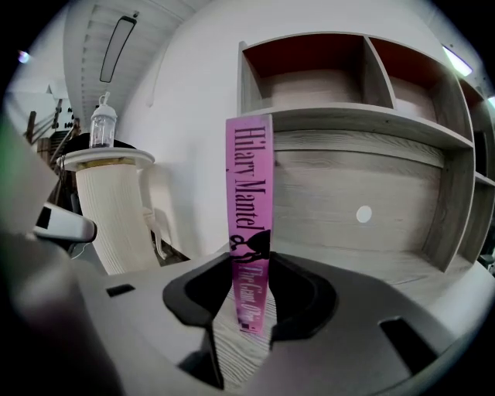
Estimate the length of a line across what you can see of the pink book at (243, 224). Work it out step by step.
Real size ≈ 3.3 cm
Edge pixels: (228, 224), (271, 224)
Apparent size = 271 - 228 = 43 px
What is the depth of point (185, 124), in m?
0.503
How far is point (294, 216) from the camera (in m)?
0.345
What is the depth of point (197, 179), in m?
0.516
